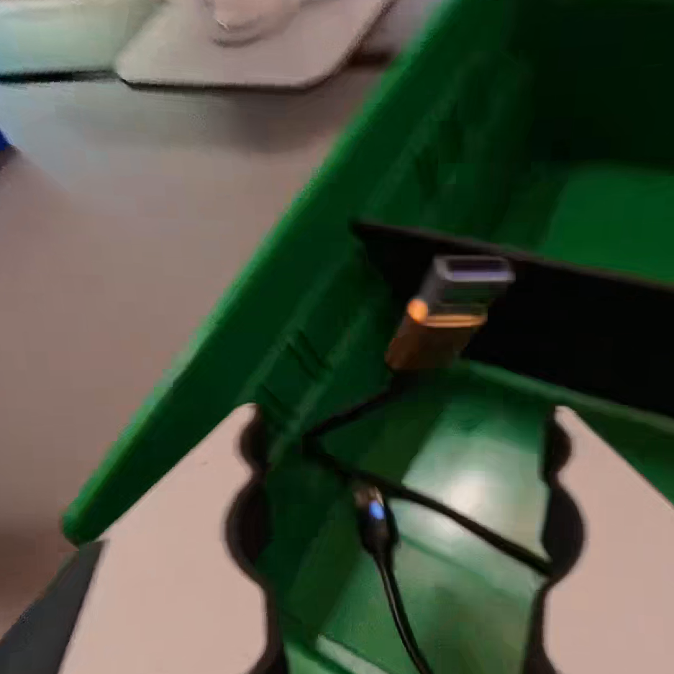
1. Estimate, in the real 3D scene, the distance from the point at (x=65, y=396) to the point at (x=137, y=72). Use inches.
12.4
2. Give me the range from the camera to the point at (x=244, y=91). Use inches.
19.1
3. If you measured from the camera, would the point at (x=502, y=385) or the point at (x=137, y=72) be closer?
point at (x=502, y=385)
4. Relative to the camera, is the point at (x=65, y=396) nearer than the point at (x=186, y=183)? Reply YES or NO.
YES
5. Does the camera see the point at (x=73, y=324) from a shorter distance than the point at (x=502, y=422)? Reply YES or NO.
NO
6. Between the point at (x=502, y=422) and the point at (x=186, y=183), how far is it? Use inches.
11.6
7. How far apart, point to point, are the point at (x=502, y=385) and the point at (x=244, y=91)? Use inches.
13.1
